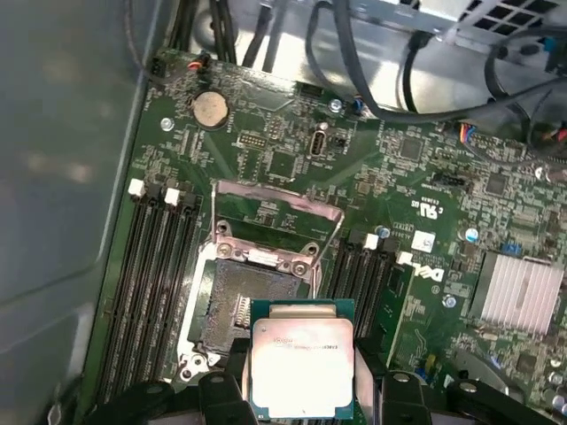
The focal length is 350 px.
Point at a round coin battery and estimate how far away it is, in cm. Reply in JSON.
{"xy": [211, 108], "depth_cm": 20.5}
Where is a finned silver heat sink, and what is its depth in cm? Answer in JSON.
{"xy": [518, 287], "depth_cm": 21.4}
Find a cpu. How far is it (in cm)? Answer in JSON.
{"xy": [303, 367], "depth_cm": 14.7}
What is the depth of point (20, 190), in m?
0.129
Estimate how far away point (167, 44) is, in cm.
21.9
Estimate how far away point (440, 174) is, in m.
0.213
